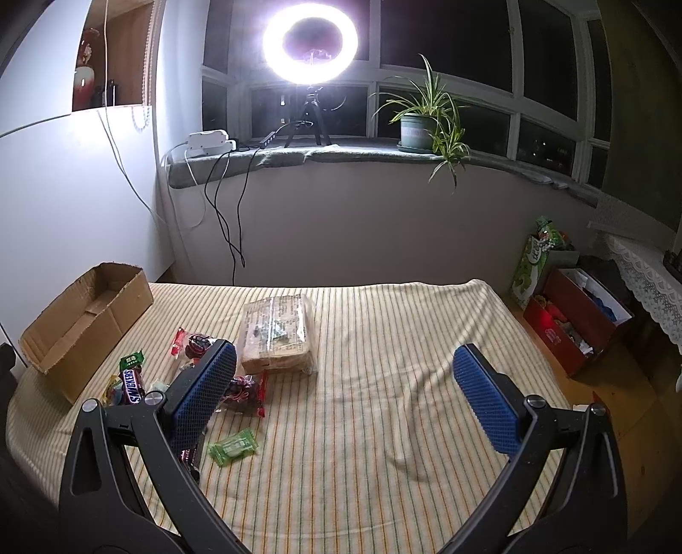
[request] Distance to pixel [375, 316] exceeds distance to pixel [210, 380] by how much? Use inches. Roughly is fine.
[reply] 11 inches
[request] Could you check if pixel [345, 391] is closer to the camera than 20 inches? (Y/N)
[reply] Y
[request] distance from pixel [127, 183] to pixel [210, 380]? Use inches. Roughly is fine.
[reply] 28 inches
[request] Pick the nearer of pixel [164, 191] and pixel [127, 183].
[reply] pixel [127, 183]
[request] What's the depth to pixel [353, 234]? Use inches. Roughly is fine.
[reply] 28 inches
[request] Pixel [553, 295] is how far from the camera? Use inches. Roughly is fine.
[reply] 25 inches
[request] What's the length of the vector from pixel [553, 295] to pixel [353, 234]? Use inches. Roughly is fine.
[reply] 26 inches
